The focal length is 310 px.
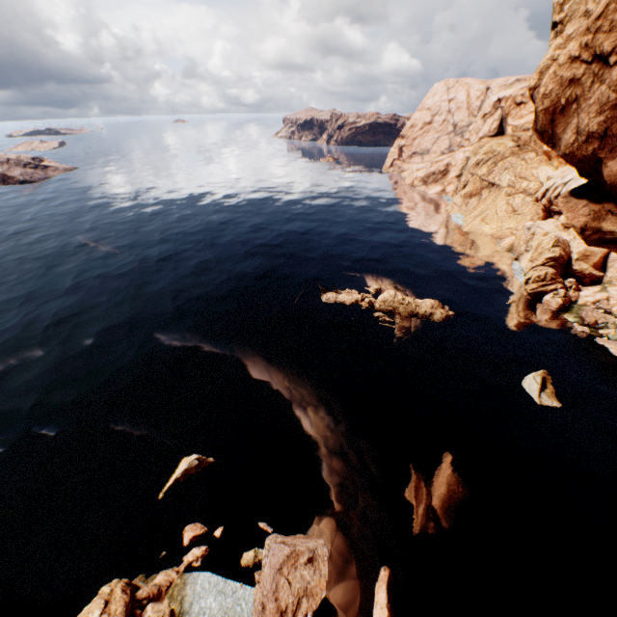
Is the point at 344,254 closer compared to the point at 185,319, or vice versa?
the point at 185,319

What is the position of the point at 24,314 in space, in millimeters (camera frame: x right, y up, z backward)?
(-39286, -867, -42688)

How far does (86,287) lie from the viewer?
48500 millimetres

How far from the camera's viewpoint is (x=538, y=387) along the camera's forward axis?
30.4 m

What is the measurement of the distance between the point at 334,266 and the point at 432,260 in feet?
57.9

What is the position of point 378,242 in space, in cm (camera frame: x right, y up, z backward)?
(1393, 1316, -6150)

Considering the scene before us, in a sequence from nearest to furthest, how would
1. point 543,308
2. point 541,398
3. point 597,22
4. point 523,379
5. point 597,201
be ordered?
point 597,22 < point 597,201 < point 541,398 < point 523,379 < point 543,308

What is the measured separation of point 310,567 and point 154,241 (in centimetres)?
6223

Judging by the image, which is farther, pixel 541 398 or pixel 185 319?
pixel 185 319

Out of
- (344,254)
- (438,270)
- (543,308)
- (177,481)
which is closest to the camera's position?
(177,481)

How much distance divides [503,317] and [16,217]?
107 m

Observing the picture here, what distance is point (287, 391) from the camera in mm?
31234

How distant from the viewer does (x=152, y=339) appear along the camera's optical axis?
125 feet

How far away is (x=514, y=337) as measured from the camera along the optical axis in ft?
123

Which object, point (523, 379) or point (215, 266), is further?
point (215, 266)

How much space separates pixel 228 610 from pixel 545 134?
107 feet

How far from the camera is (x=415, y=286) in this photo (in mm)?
47594

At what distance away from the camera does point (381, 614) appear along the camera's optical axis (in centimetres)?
1762

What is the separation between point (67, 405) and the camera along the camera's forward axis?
99.0 feet

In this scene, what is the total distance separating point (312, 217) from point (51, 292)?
52332 millimetres

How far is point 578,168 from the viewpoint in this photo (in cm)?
1730

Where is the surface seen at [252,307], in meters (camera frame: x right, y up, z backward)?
(-7.98, 0.20, -43.62)

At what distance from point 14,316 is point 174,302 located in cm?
2113
